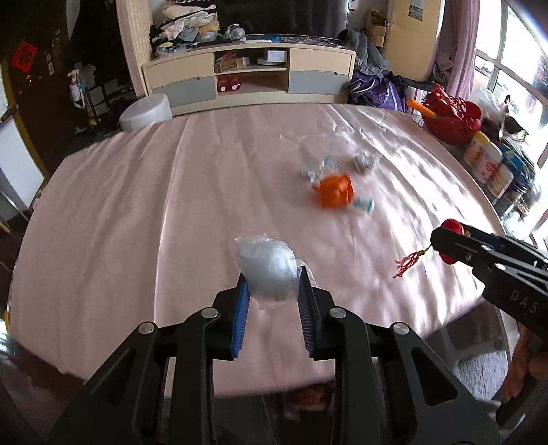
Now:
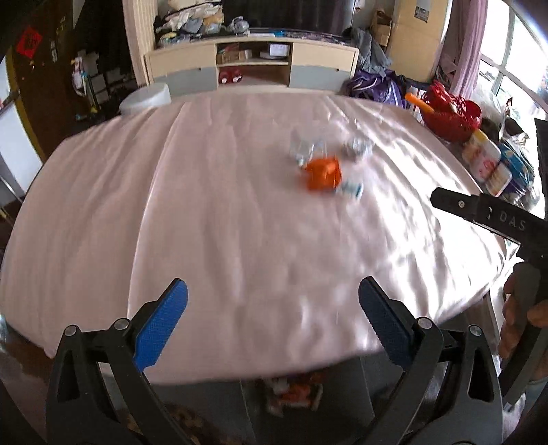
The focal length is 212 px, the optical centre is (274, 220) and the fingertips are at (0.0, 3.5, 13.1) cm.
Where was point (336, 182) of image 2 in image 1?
[349, 199]
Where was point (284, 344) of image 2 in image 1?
[309, 359]
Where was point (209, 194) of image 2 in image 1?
[224, 215]
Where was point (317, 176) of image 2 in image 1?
[330, 194]
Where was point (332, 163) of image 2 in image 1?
[344, 180]
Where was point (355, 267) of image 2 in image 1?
[370, 281]
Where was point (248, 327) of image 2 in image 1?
[274, 345]
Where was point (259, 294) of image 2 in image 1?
[282, 314]
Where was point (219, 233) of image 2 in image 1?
[238, 255]
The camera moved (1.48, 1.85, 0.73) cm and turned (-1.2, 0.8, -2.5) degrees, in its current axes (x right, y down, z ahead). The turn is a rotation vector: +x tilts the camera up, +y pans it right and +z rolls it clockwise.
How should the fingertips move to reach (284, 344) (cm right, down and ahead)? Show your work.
In image 1: (309, 359)
Lens distortion: too large to triangulate
Depth by eye ≈ 15.3 cm
Right of the camera ≈ 0.8 cm
Down from the camera ≈ 10.3 cm
Offset = (right, down, depth) − fingertips = (0.8, 10.3, 15.3) − (0.0, 3.5, 13.1) = (0.8, 6.8, 2.2) cm
Between the fingers? no
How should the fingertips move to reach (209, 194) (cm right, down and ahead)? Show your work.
In image 1: (224, 215)
Lens distortion: too large to triangulate
Depth by eye ≈ 24.3 cm
Right of the camera ≈ -7.7 cm
Down from the camera ≈ -3.1 cm
Offset = (right, down, depth) − fingertips = (-7.7, -3.1, 24.3) − (0.0, 3.5, 13.1) = (-7.7, -6.6, 11.2) cm
Between the fingers? no
